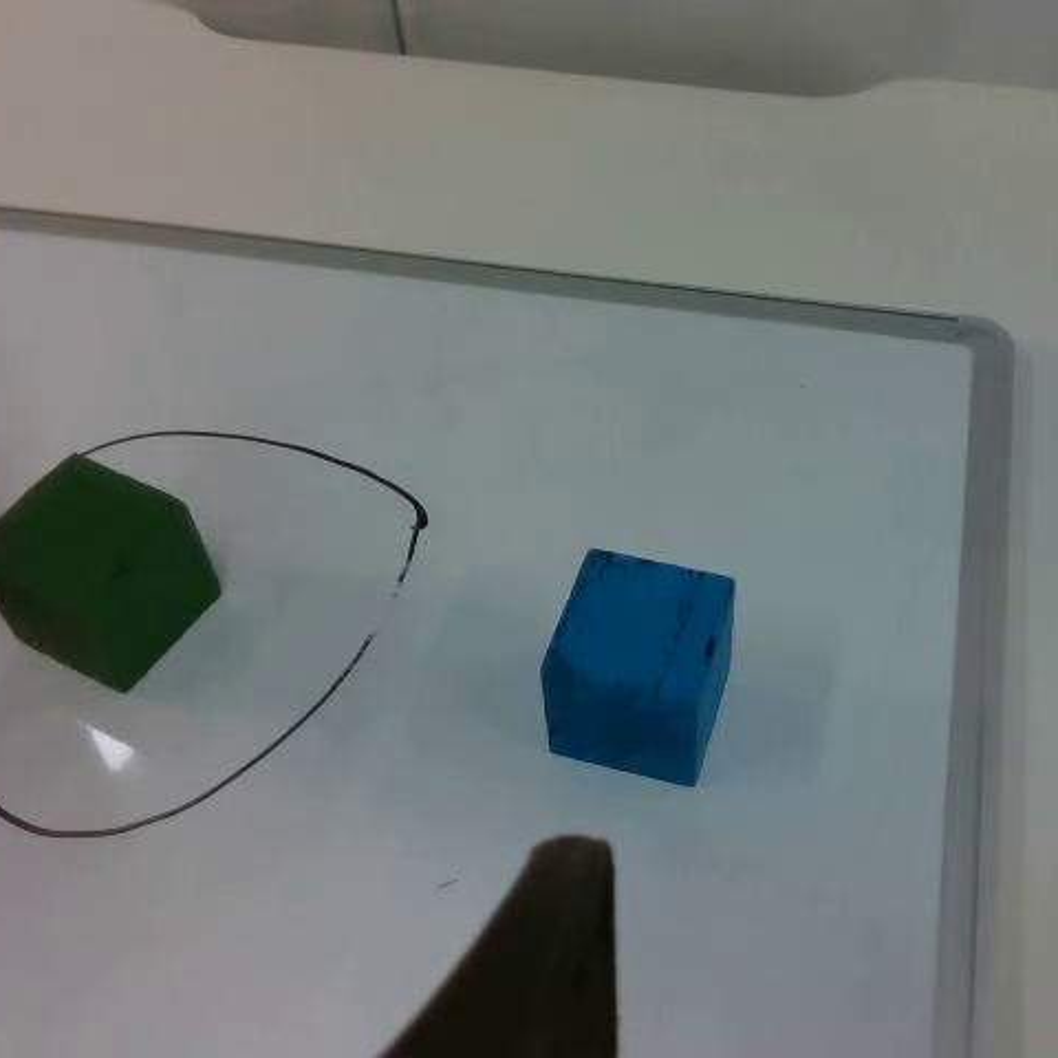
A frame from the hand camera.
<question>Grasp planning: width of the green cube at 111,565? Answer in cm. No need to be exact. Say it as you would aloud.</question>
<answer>Seven centimetres</answer>
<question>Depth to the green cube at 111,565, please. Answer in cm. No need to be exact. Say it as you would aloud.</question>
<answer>Forty-two centimetres</answer>
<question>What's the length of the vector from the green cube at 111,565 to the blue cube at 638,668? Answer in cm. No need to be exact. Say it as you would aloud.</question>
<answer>Seventeen centimetres</answer>
